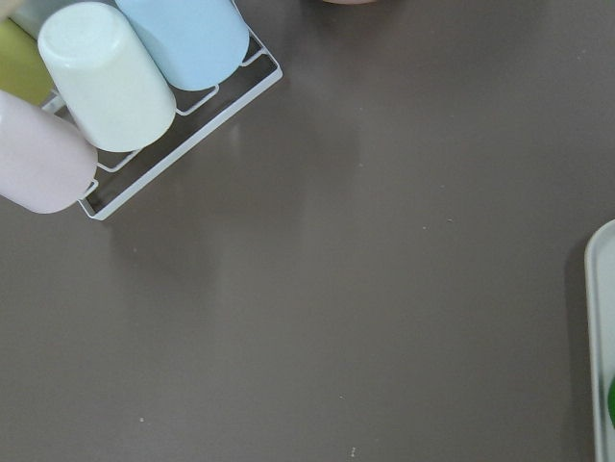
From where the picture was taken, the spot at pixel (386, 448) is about 359 mm away.
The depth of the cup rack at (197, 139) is 399 mm.
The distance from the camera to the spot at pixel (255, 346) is 380 mm.
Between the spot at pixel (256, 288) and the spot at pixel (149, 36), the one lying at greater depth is the spot at pixel (256, 288).
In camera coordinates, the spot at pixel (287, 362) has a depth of 376 mm.
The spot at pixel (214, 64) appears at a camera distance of 301 mm.
